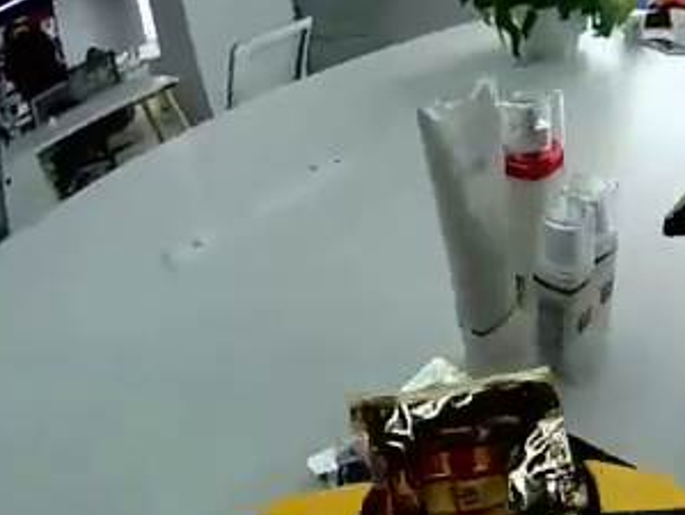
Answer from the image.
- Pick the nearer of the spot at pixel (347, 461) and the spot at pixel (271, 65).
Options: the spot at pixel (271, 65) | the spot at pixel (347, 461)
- the spot at pixel (347, 461)
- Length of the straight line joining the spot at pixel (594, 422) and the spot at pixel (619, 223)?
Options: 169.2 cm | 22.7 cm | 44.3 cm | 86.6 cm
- 22.7 cm
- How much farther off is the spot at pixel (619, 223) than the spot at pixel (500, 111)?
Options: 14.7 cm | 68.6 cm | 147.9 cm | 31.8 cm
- 14.7 cm
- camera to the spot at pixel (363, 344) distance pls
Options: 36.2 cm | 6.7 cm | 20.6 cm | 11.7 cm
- 36.2 cm
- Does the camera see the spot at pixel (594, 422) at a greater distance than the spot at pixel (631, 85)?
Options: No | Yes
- No
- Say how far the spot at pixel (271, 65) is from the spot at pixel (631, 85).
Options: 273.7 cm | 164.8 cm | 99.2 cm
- 99.2 cm
